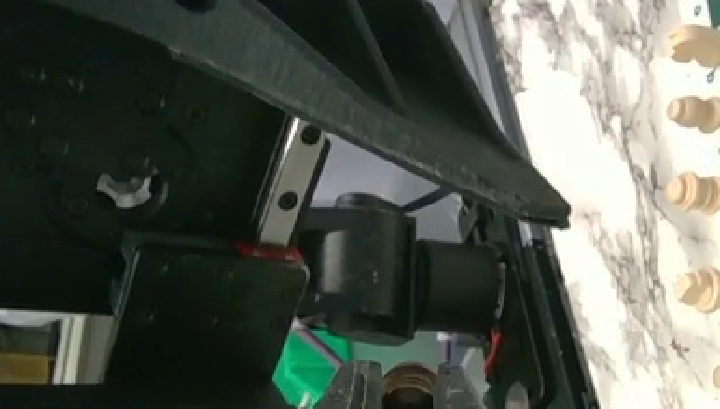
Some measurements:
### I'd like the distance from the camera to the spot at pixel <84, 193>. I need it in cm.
Around 19.8 cm.

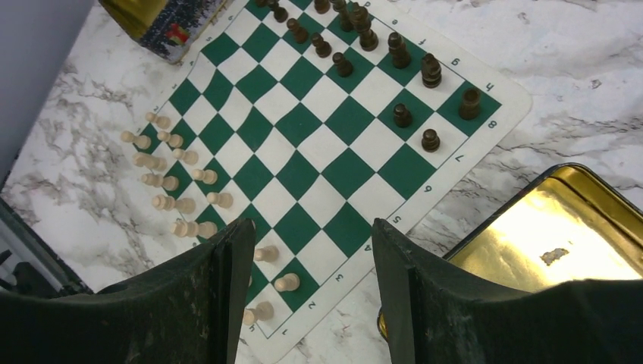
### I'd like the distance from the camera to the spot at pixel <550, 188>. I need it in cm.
Around 24.4 cm.

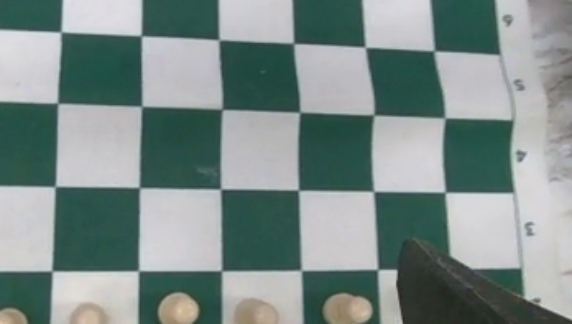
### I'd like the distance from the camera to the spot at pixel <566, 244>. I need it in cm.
Around 36.9 cm.

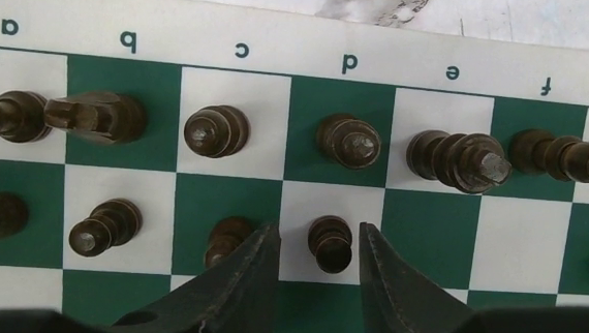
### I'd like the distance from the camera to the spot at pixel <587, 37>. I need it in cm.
Around 15.6 cm.

